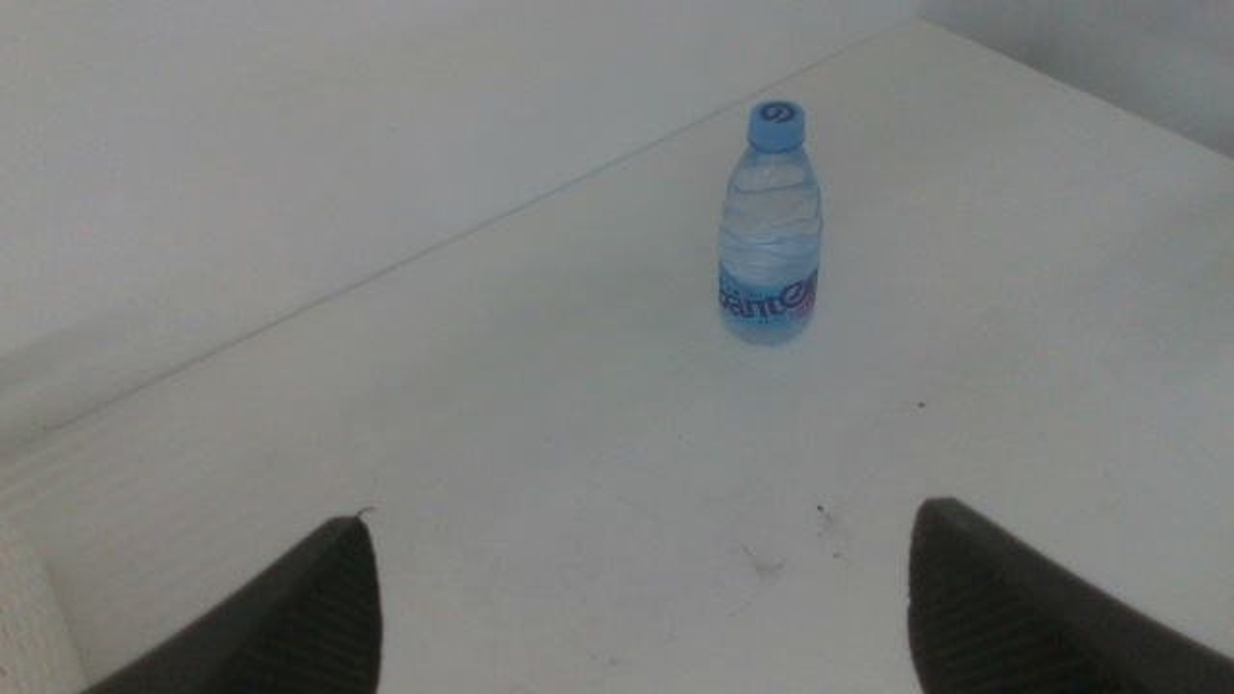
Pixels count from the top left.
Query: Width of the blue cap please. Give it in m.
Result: About 0.031 m.
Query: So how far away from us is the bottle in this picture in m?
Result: It's about 0.506 m away.
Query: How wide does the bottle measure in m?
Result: I'd say 0.060 m.
